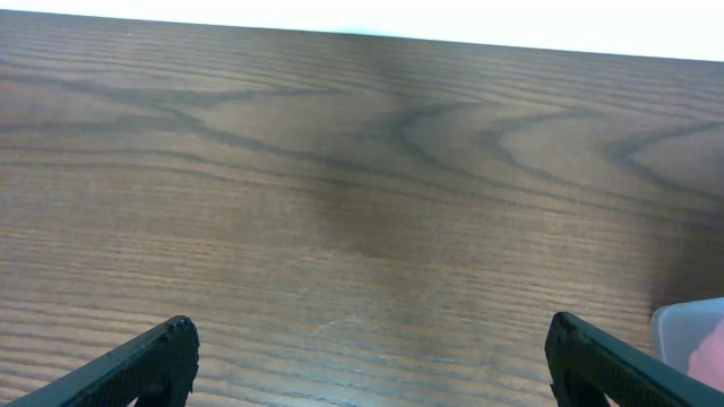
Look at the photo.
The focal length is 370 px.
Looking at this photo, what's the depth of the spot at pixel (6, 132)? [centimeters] About 32.8 centimeters.
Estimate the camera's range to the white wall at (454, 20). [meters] About 0.321 meters.
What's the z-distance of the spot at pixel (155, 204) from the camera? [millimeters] About 306 millimeters.
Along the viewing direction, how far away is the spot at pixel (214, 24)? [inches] About 14.1 inches.
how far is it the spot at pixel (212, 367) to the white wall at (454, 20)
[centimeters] About 34.5 centimeters.
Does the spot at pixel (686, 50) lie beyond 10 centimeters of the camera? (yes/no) Yes.
